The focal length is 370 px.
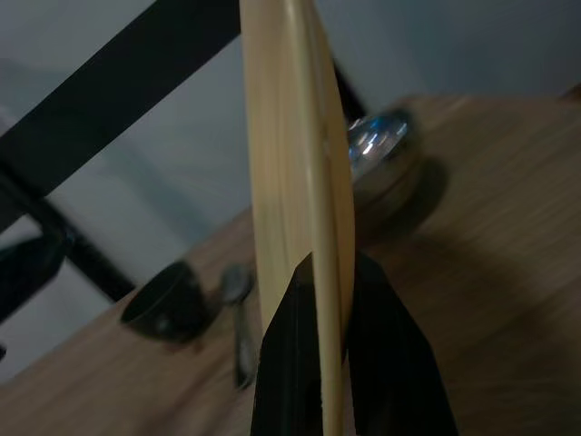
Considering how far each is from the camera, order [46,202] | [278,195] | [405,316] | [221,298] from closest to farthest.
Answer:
1. [405,316]
2. [278,195]
3. [221,298]
4. [46,202]

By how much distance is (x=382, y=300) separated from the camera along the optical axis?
76 mm

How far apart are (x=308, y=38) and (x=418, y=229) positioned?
0.238 m

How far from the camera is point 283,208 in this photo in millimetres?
192

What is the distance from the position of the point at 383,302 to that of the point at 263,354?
0.087 ft

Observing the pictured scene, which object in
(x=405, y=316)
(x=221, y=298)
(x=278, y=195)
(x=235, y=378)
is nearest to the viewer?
(x=405, y=316)

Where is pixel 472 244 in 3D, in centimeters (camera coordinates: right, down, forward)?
(11.8, 2.2, 23.5)

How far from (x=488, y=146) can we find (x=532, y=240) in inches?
5.00

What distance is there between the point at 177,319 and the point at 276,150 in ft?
0.836

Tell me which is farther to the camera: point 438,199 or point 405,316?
point 438,199

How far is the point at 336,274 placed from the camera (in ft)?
0.213

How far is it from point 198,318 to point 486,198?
295 mm

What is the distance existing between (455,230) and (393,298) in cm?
20.0

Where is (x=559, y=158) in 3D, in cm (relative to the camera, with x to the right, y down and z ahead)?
(17.9, -3.4, 24.2)

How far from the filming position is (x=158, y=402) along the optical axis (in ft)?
1.055

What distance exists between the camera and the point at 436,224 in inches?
10.66

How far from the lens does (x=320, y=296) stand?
0.214ft

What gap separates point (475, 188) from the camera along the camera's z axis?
0.898ft

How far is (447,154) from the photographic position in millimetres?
339

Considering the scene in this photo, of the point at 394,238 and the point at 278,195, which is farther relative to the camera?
the point at 394,238

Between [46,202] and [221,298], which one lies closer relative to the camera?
[221,298]

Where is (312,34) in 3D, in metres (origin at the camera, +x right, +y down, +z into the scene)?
(0.004, -0.032, 0.067)

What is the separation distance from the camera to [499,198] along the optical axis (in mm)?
249
